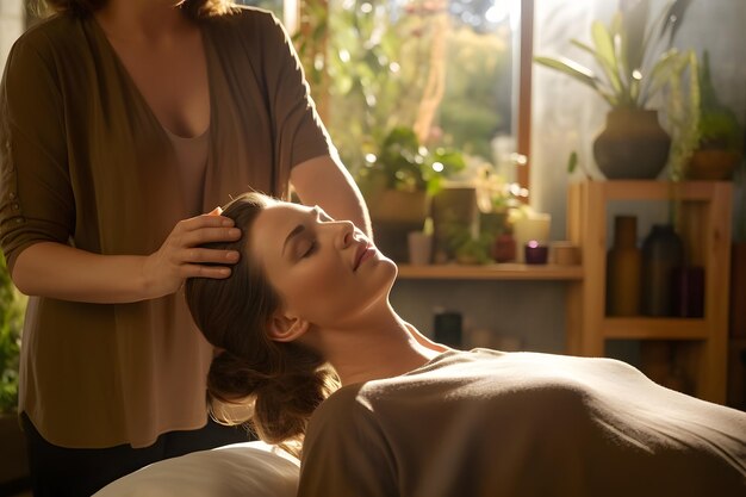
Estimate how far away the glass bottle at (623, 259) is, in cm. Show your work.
Endpoints: (624, 215), (623, 316)
Real size ≈ 34.5 cm
Size in pixels = √((624 - 623)² + (316 - 215)²) = 101 px
Focal length ≈ 1030 px
Depth = focal length · real size / size in pixels = 1030 · 34.5 / 101 = 351.8 cm
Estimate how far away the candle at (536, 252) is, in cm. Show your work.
Endpoints: (535, 240), (535, 265)
Real size ≈ 8.6 cm
Size in pixels = 265 - 240 = 25 px
Depth = focal length · real size / size in pixels = 1030 · 8.6 / 25 = 354.3 cm
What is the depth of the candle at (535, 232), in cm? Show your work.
Endpoints: (523, 213), (523, 262)
Real size ≈ 17.6 cm
Size in pixels = 262 - 213 = 49 px
Depth = focal length · real size / size in pixels = 1030 · 17.6 / 49 = 370.0 cm
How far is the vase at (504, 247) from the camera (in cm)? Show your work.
Endpoints: (504, 232), (504, 263)
Real size ≈ 10.7 cm
Size in pixels = 263 - 232 = 31 px
Depth = focal length · real size / size in pixels = 1030 · 10.7 / 31 = 355.5 cm
